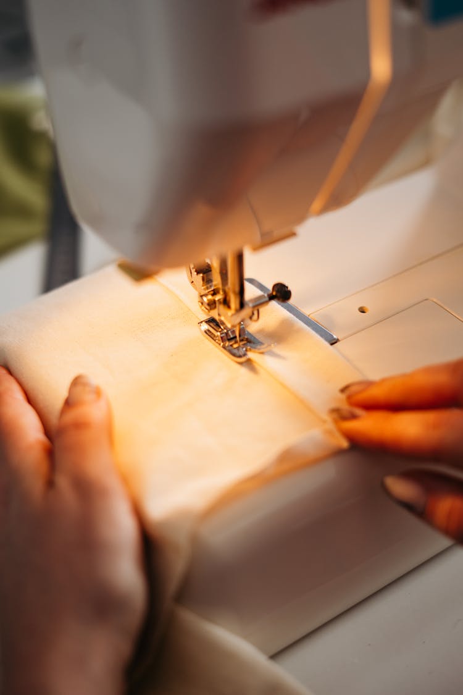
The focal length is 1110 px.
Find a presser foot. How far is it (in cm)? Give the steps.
Pixel: (232, 339)
Endpoints: (199, 324), (264, 351)
Apparent span = √((264 - 199)² + (351 - 324)²) = 70 px
Real span ≈ 2.6 cm
Distance = focal length × real span / apparent span = 1110 × 2.6 / 70 = 41.2 cm
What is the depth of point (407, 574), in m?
0.432
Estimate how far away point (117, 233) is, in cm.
35.8
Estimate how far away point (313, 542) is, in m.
0.371
